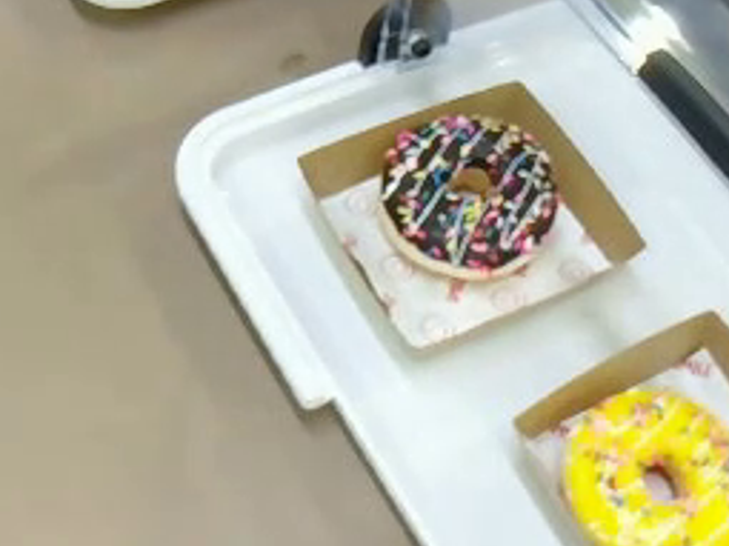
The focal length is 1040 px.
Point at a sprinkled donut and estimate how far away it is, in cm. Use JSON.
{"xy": [470, 207], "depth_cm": 52.4}
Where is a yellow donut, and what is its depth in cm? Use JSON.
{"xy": [641, 433], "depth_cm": 46.7}
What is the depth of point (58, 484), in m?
0.463
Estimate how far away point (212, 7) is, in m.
0.623
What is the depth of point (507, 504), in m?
0.476
